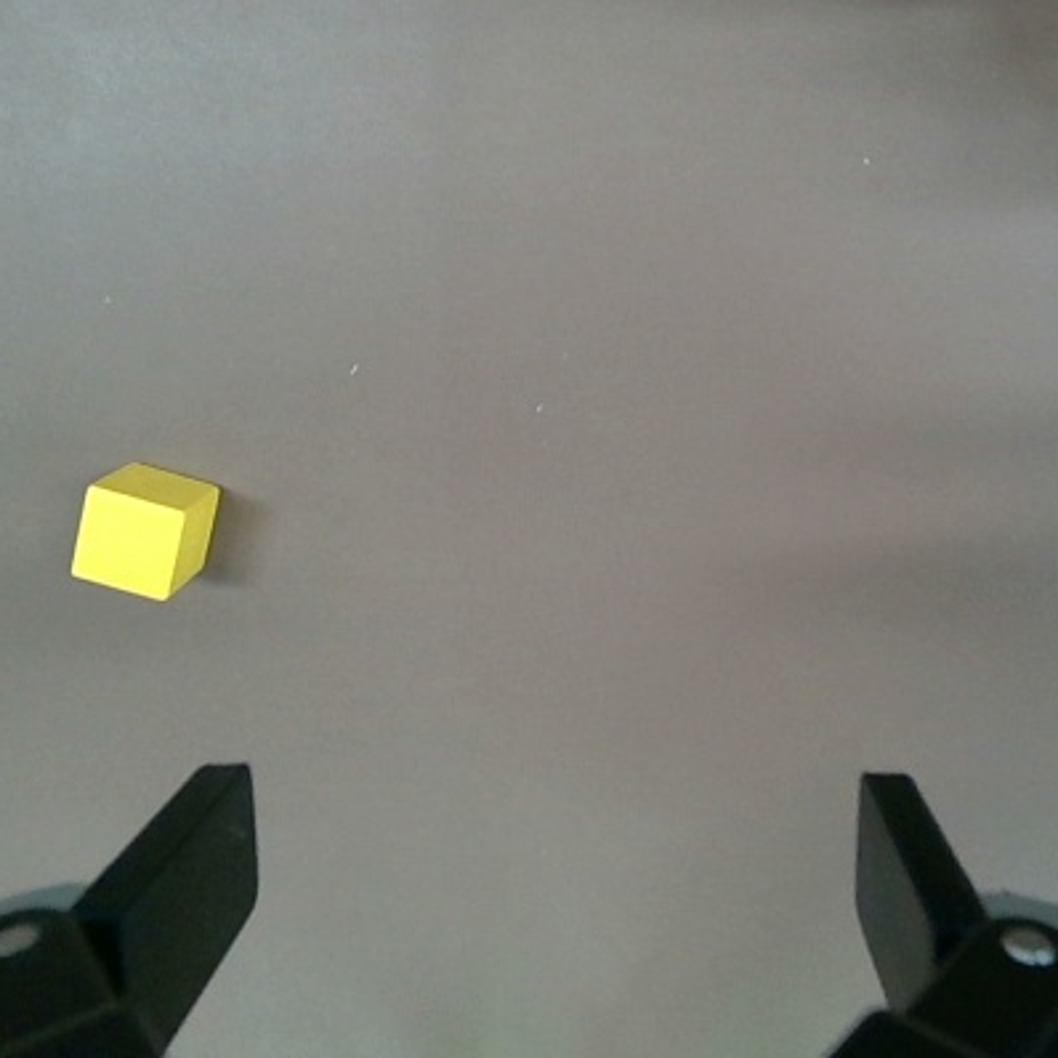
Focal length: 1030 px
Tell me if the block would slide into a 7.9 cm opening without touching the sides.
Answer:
Yep
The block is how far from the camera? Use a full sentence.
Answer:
The depth of the block is 50.4 cm.
